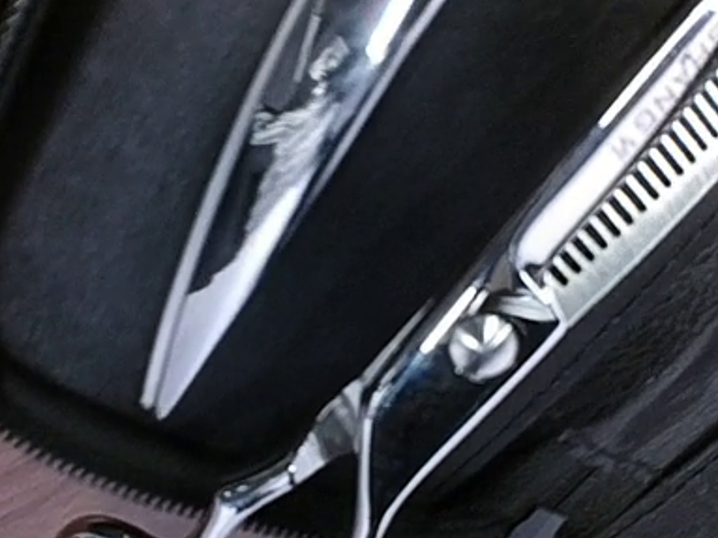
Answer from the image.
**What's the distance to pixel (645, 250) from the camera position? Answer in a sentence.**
It's about 0.067 m away.

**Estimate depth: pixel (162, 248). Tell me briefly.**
Around 0.071 m.

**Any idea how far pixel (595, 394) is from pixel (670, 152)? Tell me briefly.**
Somewhere around 0.039 m.

